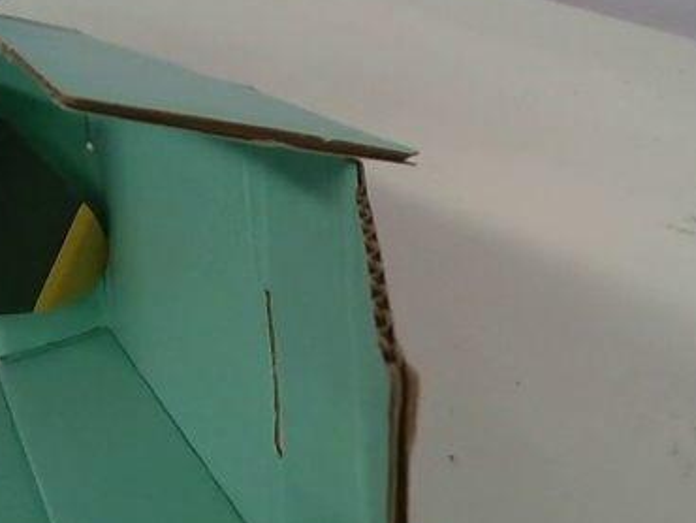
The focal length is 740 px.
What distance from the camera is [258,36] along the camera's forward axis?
0.448 metres

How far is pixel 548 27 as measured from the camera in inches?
17.85

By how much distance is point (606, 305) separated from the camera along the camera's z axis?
0.314 m

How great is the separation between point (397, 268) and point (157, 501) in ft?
0.492

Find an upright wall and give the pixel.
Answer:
(307, 326)

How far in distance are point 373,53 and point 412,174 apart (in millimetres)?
104

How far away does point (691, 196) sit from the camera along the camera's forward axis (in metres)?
0.358

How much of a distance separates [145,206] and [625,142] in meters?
0.281

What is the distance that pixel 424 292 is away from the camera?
31.9cm

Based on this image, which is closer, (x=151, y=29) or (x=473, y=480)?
(x=473, y=480)

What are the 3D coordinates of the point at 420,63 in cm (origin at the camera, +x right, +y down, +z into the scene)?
(4.2, -11.4, 43.1)

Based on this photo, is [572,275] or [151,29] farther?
[151,29]

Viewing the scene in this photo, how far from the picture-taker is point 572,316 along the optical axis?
30.9 centimetres

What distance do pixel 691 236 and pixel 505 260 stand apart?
0.091m

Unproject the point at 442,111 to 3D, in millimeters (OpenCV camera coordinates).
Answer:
(52, -80, 401)

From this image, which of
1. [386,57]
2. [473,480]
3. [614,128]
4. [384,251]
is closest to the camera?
[473,480]

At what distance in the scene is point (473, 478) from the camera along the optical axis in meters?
0.262

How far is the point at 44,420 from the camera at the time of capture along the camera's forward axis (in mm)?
252
